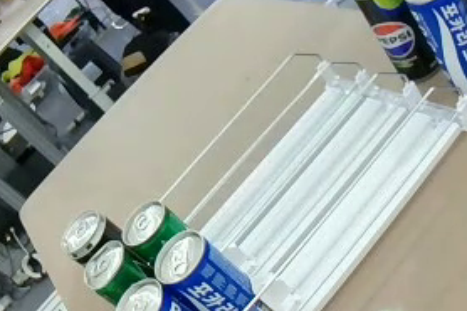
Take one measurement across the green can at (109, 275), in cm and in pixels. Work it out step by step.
True size: about 4.8 cm
Edges: (94, 290), (131, 256)
Apparent size = sqrt((131 - 94)^2 + (290 - 256)^2) = 50 px
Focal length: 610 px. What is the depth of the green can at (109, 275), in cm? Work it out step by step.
Distance = focal length * true size / apparent size = 610 * 4.8 / 50 = 58.6 cm
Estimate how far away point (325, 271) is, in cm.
58.7
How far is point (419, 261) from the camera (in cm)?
53.9
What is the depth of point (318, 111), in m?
0.756
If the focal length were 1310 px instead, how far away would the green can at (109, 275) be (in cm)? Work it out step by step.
Distance = focal length * true size / apparent size = 1310 * 4.8 / 50 = 125.8 cm
